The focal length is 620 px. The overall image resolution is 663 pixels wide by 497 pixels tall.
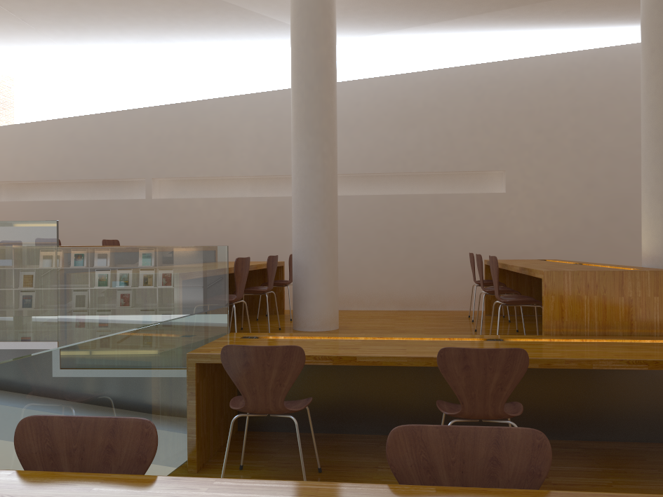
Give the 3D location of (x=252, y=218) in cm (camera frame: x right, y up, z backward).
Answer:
(-96, 37, -764)

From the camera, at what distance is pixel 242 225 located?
25.1 feet

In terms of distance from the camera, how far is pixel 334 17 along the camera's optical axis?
5732 mm

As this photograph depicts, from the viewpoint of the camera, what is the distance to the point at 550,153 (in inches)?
282

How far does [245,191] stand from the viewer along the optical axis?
7.88 meters

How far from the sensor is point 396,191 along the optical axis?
7621 millimetres

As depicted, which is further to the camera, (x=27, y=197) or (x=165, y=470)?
(x=27, y=197)

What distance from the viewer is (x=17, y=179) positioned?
8052mm

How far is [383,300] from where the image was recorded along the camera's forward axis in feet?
24.4

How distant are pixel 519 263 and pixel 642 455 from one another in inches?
88.1

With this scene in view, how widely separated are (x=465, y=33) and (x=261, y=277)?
12.1 ft

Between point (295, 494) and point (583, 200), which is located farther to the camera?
point (583, 200)

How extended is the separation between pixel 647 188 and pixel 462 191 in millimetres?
3444

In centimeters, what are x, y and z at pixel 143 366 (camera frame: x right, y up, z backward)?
(-86, -54, -286)

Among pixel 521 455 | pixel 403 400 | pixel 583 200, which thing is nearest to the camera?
pixel 521 455

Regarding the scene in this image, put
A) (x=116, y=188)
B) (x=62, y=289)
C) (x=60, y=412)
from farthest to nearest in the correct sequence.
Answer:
(x=116, y=188), (x=62, y=289), (x=60, y=412)

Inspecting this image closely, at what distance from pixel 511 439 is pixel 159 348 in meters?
1.99

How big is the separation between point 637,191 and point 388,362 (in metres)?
5.30

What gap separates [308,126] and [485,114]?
264cm

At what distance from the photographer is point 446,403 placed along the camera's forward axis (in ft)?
9.66

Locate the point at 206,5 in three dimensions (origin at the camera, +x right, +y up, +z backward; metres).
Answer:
(-1.31, 2.56, -6.58)

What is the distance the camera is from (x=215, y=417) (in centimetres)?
342

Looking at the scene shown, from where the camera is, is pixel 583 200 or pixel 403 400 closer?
pixel 403 400
